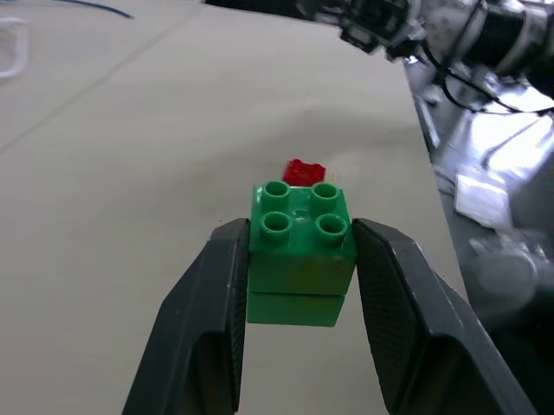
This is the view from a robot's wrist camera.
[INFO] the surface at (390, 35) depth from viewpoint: 0.32 metres.
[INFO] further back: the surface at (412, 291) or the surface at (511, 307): The surface at (511, 307).
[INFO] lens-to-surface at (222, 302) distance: 0.06 metres.
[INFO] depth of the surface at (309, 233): 0.10 metres.
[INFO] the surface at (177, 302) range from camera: 0.06 metres.
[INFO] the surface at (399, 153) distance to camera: 0.37 metres.
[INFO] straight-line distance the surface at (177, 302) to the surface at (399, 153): 0.35 metres.
